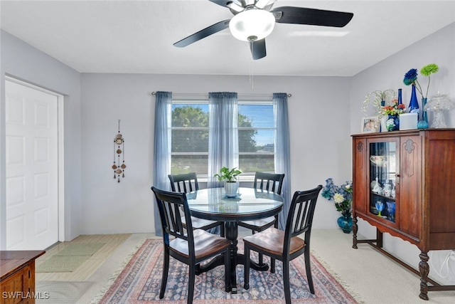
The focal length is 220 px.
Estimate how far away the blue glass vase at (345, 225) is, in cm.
349.8
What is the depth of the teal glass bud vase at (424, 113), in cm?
220.4
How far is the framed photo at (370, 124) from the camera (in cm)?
300.2
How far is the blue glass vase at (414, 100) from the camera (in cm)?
235.2
